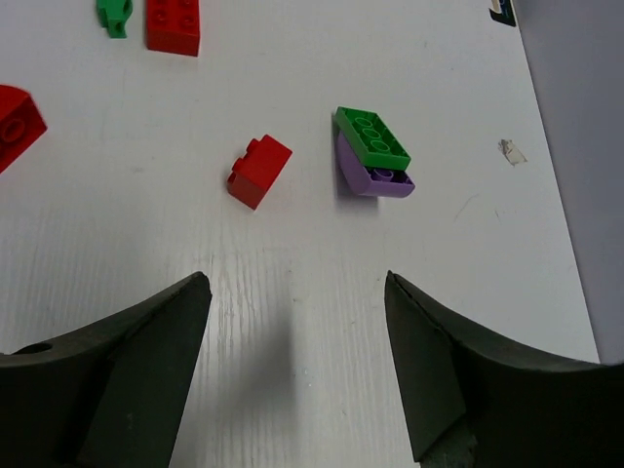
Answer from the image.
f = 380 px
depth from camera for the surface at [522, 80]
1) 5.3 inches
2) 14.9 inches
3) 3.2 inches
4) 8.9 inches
2) 14.9 inches
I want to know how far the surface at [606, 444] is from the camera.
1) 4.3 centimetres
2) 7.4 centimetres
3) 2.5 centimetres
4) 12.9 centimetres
1) 4.3 centimetres
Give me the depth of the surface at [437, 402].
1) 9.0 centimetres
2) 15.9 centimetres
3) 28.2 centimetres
1) 9.0 centimetres
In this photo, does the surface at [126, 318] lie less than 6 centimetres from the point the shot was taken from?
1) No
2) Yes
1) No
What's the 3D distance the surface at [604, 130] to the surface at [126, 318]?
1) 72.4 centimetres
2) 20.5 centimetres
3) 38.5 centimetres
3) 38.5 centimetres
